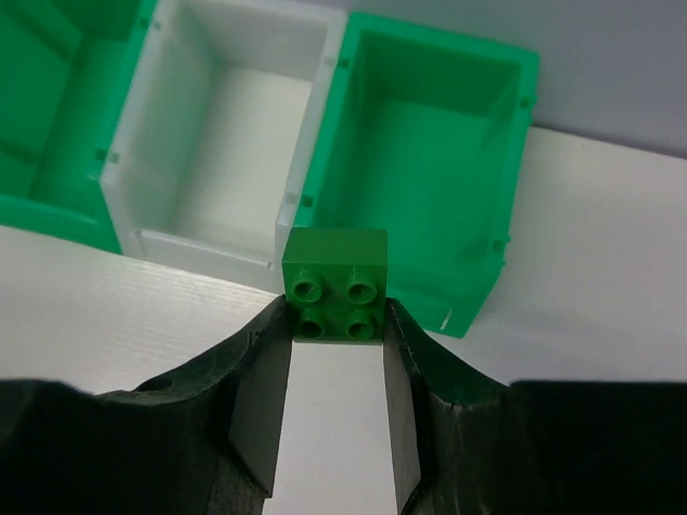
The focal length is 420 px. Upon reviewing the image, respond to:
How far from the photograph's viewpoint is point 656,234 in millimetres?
319

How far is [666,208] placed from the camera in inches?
12.67

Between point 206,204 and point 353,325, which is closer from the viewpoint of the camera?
point 353,325

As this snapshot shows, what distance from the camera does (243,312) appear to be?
317mm

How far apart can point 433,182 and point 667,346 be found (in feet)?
0.690

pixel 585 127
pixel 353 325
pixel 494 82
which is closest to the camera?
pixel 353 325

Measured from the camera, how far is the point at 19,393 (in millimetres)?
34

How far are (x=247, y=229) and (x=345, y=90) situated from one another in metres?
0.130

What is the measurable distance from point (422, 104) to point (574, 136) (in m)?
0.124

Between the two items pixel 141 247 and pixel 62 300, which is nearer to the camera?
pixel 141 247

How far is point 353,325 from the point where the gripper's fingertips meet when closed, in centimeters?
1.1

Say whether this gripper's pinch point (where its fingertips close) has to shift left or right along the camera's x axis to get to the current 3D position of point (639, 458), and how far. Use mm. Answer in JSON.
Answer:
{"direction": "right", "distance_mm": 26}

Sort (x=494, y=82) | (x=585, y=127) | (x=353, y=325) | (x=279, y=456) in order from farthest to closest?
(x=585, y=127) → (x=279, y=456) → (x=494, y=82) → (x=353, y=325)

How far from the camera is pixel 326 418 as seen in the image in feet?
1.002

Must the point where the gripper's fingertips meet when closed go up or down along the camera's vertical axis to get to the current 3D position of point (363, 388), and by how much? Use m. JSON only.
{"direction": "down", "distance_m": 0.079}

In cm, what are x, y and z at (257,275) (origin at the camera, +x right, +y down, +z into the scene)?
(-6.4, 1.3, 28.3)

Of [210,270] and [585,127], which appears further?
[585,127]

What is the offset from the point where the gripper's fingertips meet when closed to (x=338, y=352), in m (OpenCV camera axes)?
(-0.005, 0.053, 0.162)

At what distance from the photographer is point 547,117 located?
12.67 inches

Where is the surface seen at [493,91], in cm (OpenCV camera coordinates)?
(9.8, -11.4, 29.1)

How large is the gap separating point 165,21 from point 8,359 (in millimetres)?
273

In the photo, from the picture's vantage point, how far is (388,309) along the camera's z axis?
0.131 metres

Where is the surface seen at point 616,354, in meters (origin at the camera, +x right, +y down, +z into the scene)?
(0.195, 0.073, 0.307)

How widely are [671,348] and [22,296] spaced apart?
1.615 ft

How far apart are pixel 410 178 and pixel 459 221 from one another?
0.050 meters

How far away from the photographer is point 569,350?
308mm

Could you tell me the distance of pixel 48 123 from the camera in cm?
33.4
